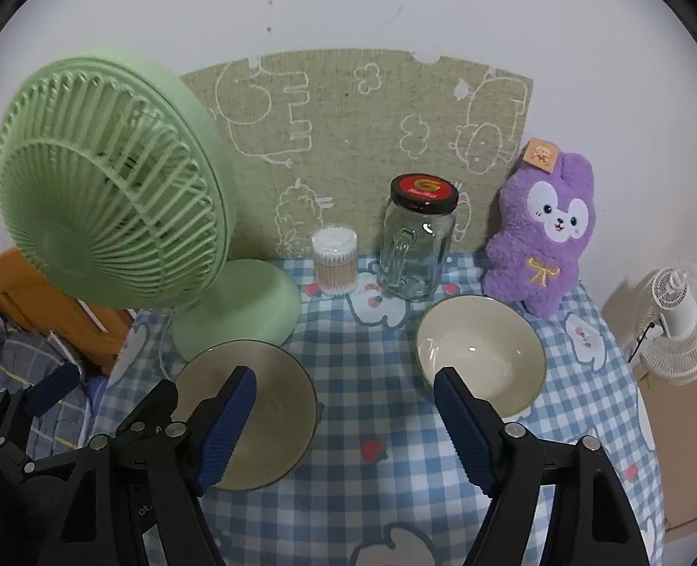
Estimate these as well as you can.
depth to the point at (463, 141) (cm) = 30.0
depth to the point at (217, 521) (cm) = 16.8
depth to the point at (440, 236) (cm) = 28.2
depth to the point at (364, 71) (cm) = 24.6
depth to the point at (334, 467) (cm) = 21.6
